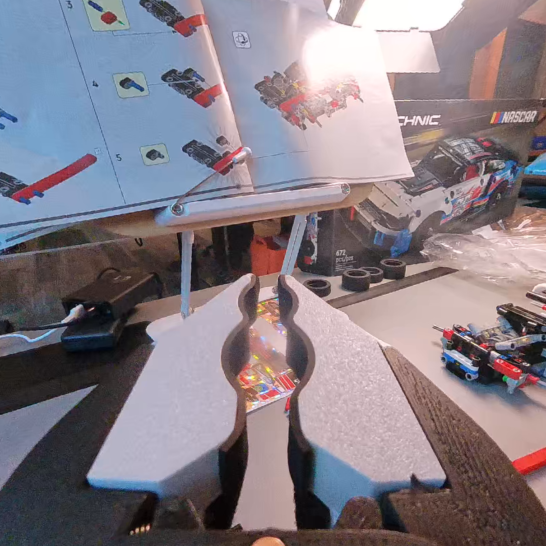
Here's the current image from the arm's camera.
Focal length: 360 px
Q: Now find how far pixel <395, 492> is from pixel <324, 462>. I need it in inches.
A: 0.5 in
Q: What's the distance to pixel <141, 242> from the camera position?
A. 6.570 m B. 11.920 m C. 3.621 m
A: C. 3.621 m
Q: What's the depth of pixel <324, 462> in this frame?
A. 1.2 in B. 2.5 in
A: B. 2.5 in
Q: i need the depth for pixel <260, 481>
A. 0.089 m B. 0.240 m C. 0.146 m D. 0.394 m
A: B. 0.240 m
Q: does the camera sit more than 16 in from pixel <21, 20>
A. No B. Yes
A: A. No
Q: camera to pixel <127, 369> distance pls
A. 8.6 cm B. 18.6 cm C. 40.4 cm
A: A. 8.6 cm
